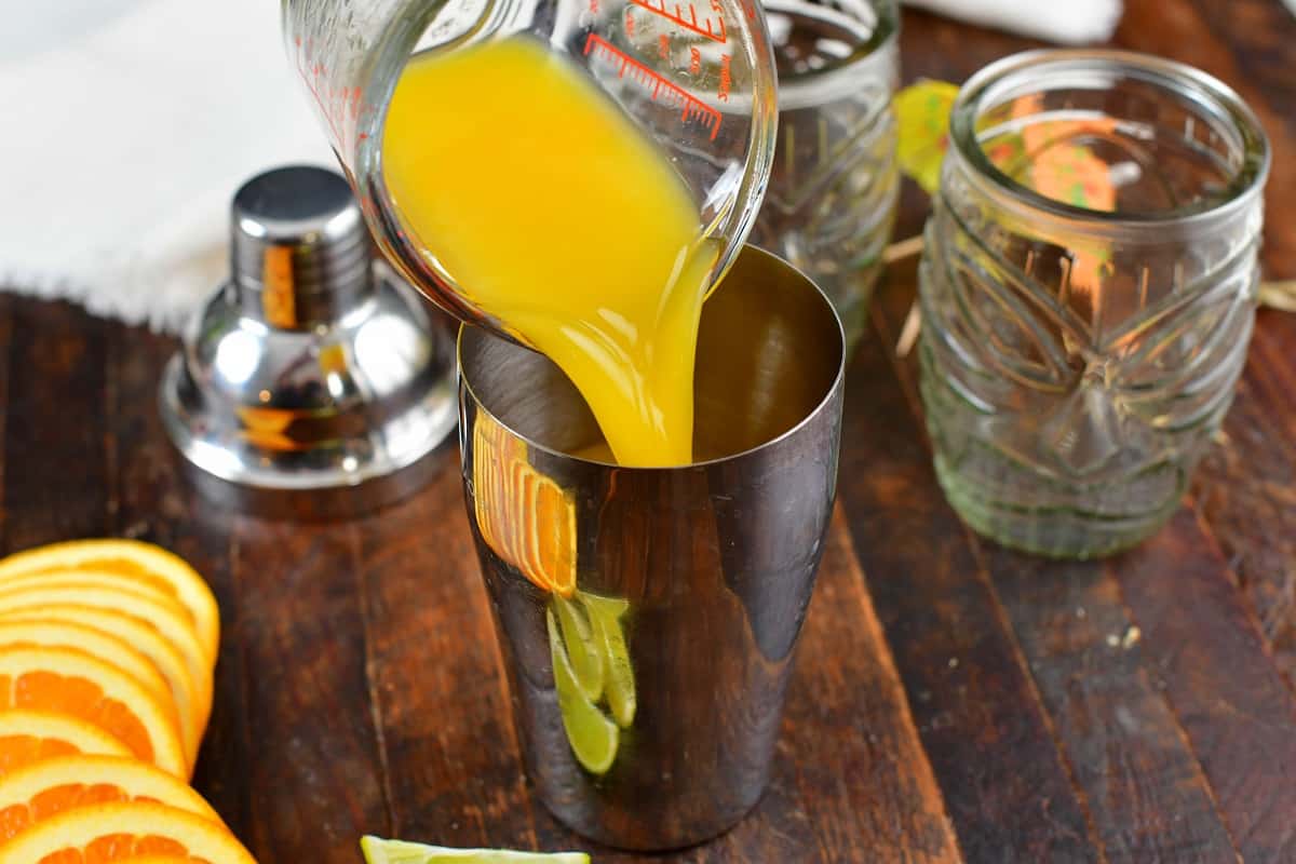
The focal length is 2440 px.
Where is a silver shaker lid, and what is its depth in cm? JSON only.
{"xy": [310, 361], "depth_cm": 67.6}
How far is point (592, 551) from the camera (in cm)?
52.7
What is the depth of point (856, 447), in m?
0.694
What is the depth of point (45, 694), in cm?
58.3
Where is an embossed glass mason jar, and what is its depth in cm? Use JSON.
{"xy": [1088, 292], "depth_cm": 61.9}
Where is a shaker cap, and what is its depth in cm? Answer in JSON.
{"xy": [298, 245], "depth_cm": 66.0}
